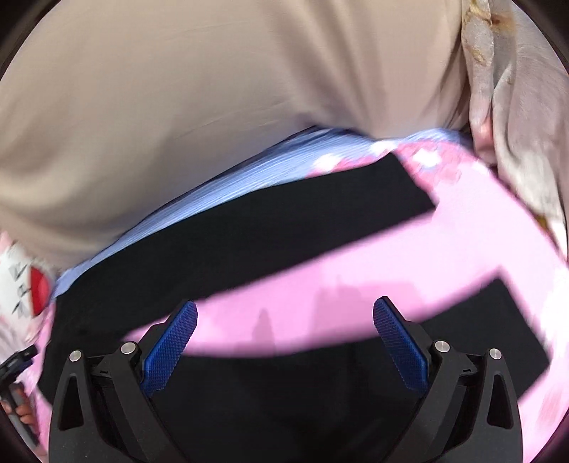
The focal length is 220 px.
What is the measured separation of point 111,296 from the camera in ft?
0.924

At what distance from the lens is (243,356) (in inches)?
8.01

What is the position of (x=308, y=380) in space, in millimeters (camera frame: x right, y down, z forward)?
(20, 129, 170)

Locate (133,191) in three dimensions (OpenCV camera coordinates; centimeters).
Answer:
(-27.3, -8.5, 31.7)

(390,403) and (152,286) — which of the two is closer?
(390,403)

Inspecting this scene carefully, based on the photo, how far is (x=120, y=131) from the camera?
0.724ft

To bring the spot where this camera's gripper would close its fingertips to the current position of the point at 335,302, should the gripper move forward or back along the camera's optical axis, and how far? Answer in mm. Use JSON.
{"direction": "forward", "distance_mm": 86}

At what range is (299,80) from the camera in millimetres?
259

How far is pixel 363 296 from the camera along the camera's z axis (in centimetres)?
21.0

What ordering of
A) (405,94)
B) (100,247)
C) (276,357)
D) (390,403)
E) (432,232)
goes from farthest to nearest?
1. (100,247)
2. (405,94)
3. (432,232)
4. (276,357)
5. (390,403)

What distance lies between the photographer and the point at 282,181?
364 mm

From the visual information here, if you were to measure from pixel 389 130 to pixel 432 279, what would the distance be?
280 millimetres

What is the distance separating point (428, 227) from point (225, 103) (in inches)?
12.59

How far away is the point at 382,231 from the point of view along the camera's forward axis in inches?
9.93

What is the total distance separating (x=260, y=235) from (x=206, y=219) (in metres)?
0.114

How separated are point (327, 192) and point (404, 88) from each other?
9.21 inches

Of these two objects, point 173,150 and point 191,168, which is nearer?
point 173,150

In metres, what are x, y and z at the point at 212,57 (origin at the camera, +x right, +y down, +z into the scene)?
(-0.096, -0.236, 0.199)

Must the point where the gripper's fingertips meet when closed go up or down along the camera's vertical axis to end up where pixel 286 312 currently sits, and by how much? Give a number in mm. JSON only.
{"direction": "down", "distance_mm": 41}

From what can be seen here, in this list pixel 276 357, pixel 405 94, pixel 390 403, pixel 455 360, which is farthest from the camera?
pixel 405 94

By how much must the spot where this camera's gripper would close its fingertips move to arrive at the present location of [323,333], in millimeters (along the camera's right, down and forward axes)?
(35, 55, 69)

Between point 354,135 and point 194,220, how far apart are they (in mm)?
341

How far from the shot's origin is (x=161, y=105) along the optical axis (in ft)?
0.732

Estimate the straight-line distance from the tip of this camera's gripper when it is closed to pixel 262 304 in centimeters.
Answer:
12.0

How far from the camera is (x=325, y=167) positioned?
355mm

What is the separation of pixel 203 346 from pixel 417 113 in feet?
1.634

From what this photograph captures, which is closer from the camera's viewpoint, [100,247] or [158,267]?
[158,267]
